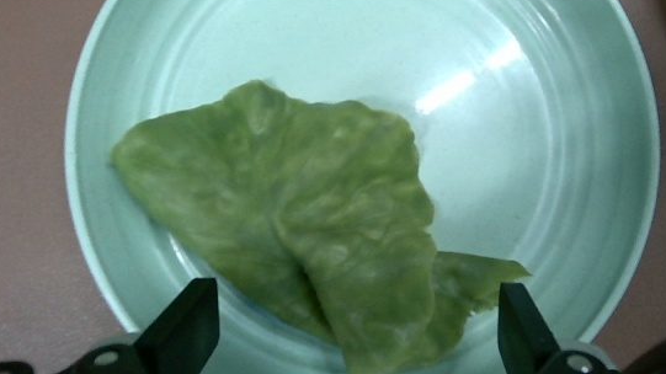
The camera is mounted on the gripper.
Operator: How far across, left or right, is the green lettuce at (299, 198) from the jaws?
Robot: 1.9 cm to the left
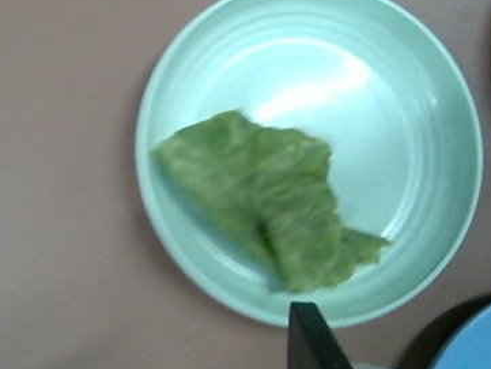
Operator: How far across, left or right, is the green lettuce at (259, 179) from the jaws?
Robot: 6.1 cm to the right
